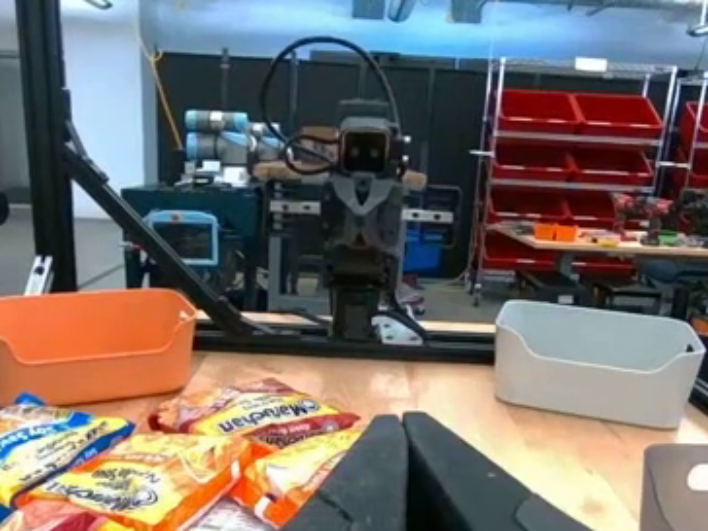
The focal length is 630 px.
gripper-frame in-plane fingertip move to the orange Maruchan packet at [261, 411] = Left by 7 centimeters / down by 18 centimeters
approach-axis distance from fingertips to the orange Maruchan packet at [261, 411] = 36 centimeters
